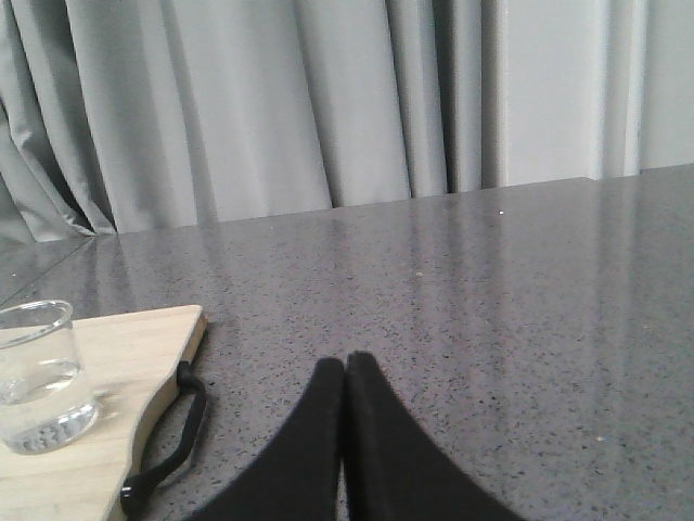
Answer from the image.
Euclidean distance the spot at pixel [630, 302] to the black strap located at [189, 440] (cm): 30.3
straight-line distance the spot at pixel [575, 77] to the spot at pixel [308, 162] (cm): 36.5
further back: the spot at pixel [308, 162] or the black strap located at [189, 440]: spot at pixel [308, 162]
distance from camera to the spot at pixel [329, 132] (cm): 71.6
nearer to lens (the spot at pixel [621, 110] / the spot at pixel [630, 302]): spot at pixel [630, 302]
